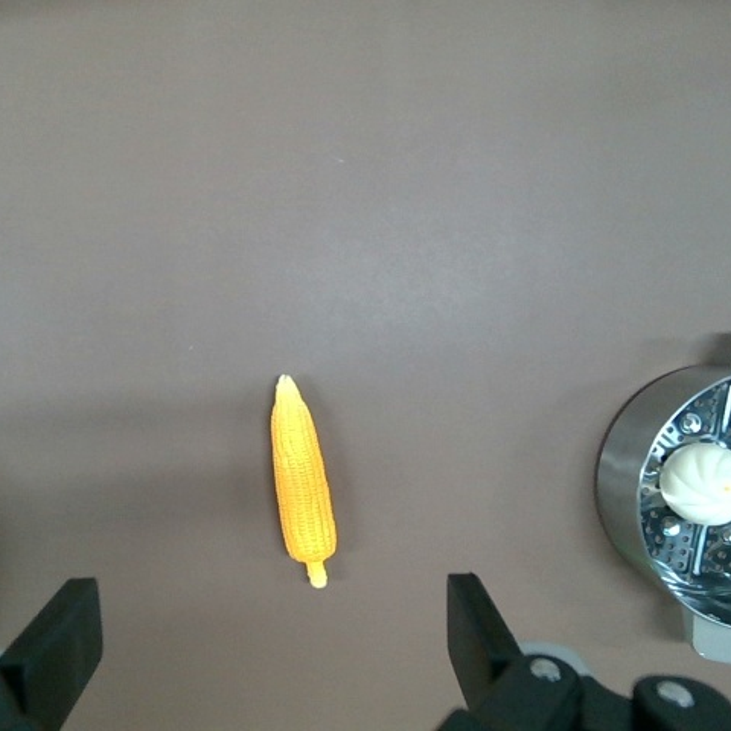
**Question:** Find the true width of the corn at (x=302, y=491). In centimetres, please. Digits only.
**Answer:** 4.8

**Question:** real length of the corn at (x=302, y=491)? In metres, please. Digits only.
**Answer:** 0.210

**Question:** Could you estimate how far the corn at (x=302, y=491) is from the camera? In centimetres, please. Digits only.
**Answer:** 55.2

